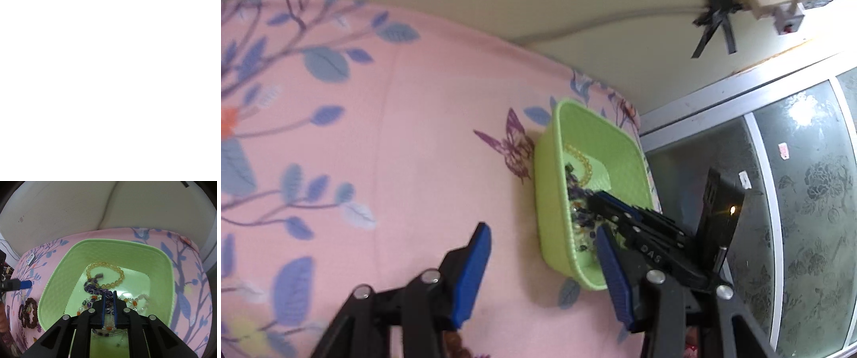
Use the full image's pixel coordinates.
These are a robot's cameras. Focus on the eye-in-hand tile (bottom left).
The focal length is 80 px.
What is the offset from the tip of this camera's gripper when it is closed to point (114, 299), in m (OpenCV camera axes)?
(0.005, -0.005, -0.030)

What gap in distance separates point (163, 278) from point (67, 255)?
16.3 centimetres

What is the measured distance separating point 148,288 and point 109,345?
11.4cm

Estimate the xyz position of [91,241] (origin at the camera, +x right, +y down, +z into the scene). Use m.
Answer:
(-0.032, -0.062, 0.146)

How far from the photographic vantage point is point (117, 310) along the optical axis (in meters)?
0.08

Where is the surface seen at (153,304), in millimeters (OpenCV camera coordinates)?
(64, 43, 103)

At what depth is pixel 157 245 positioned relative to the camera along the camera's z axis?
17.9cm

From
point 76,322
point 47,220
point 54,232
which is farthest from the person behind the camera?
point 54,232

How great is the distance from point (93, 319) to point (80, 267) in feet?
0.39

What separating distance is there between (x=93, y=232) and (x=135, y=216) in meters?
0.13

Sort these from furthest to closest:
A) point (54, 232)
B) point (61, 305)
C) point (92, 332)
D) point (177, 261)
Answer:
point (54, 232) > point (177, 261) > point (61, 305) > point (92, 332)

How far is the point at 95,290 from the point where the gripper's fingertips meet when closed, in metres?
0.03

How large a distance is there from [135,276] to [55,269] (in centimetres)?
14.1

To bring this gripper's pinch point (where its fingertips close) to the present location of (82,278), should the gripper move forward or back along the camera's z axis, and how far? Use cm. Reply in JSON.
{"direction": "forward", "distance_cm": 3.4}

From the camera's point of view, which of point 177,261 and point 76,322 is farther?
point 177,261

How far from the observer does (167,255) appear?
16.1 centimetres

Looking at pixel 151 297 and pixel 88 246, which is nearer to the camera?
pixel 151 297

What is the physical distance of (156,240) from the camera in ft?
0.61

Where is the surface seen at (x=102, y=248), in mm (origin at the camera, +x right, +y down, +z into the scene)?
(-12, -46, 148)

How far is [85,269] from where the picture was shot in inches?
6.74

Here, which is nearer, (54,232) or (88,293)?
(88,293)

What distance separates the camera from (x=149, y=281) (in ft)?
0.44

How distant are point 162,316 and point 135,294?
6.2 cm

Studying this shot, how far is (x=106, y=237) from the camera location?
22.2cm

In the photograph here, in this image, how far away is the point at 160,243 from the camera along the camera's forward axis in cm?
18.0

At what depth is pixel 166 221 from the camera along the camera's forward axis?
153 mm

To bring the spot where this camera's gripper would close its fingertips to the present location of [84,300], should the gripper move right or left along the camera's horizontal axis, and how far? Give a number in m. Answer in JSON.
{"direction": "left", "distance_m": 0.046}
